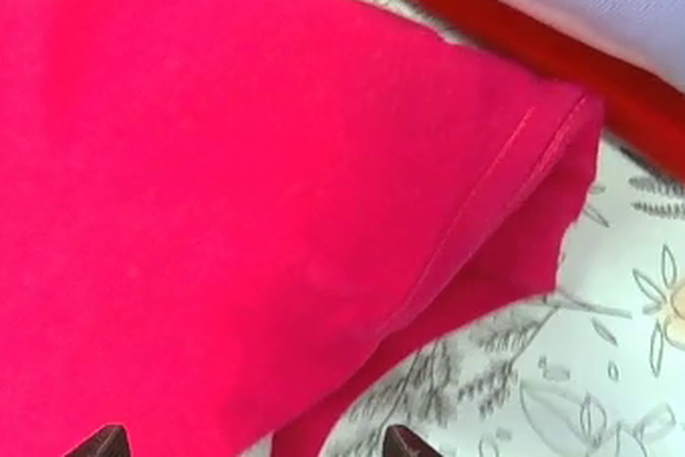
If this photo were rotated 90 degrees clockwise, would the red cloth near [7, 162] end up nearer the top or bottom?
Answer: Top
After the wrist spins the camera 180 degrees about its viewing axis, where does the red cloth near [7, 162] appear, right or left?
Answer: Right
